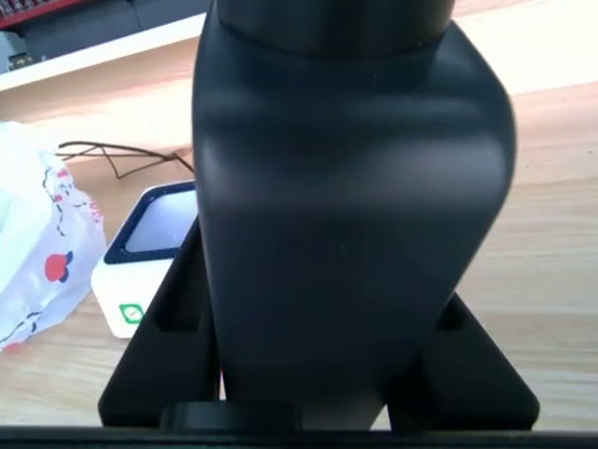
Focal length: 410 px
spatial distance point (536,200) to the black pump bottle at pixel (348,187): 32 centimeters
direct distance point (54,201)–point (564,329): 35 centimeters
point (597,175) z distance from camera: 33 centimeters
the black pump bottle at pixel (348,187) range from camera: 5 centimeters
depth of point (536,200): 32 centimeters
est. distance point (360,339) to point (597,175): 35 centimeters
depth diff point (564,329) - point (349,395): 14 centimeters
point (571,43) distance from viewpoint: 43 centimeters
